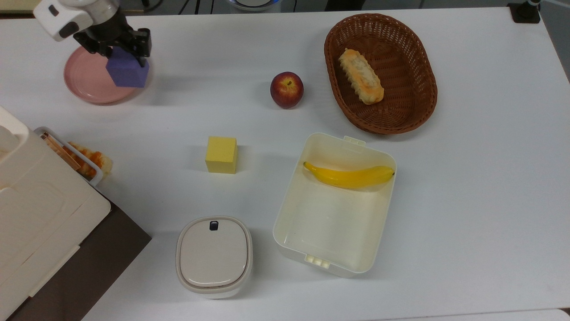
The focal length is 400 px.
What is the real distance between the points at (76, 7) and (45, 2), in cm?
6.2
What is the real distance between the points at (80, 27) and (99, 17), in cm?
3.3
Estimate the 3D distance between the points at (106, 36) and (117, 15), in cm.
4.2
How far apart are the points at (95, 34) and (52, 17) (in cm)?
7.5
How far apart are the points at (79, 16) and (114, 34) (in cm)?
8.2
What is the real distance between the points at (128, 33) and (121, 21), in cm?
3.2
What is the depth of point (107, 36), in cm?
69.6
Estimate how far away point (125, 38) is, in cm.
73.8
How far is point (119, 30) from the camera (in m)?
0.703
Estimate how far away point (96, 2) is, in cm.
61.6
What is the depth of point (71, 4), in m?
0.604
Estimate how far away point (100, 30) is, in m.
0.678
